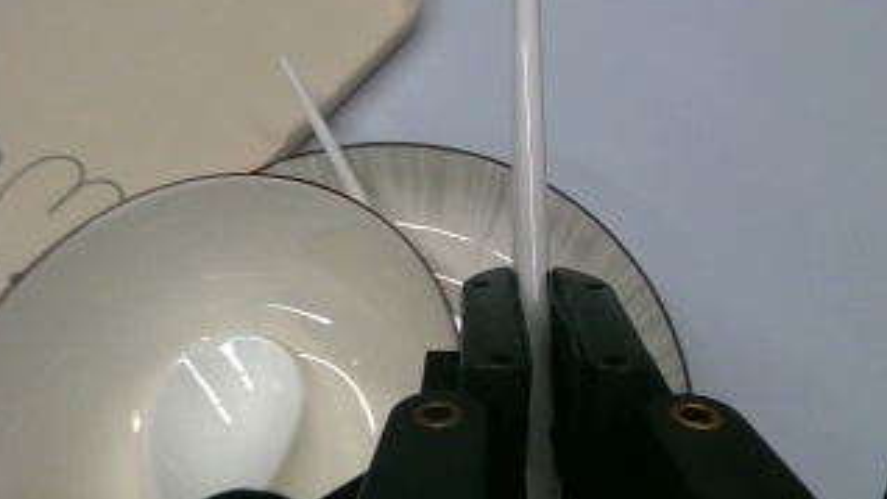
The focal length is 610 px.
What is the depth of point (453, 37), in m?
0.27
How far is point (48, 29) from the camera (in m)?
0.27
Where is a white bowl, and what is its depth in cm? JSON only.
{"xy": [235, 255], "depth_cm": 16.4}
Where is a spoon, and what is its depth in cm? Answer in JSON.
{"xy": [227, 411], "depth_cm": 17.3}
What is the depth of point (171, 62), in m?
0.26
